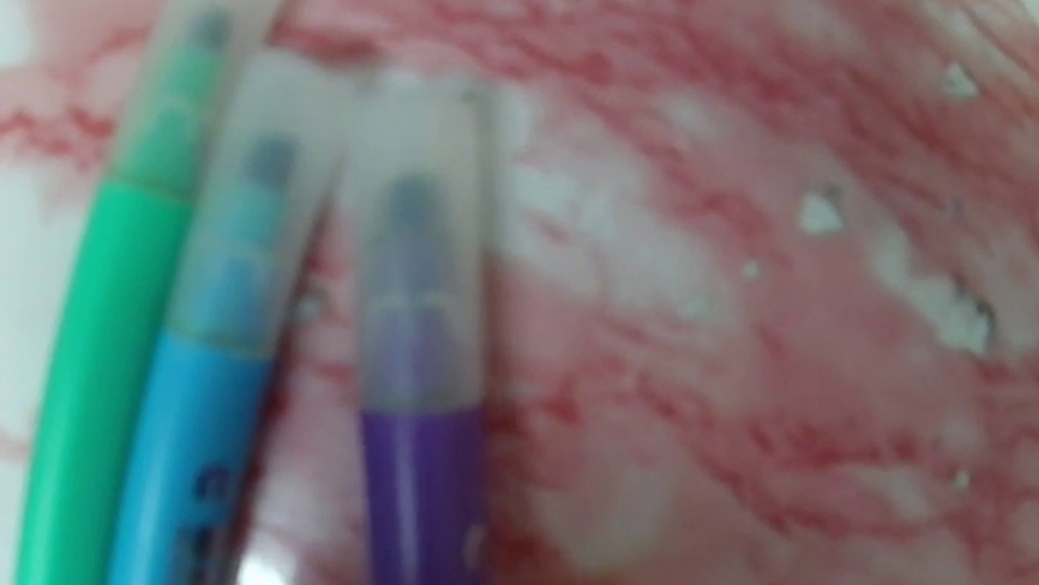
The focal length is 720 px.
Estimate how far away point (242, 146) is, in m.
0.08
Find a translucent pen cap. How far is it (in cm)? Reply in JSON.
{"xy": [282, 141], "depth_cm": 8.4}
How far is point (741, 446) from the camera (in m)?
0.09
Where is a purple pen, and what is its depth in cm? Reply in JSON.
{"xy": [414, 170], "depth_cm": 7.9}
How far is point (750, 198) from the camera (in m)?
0.09
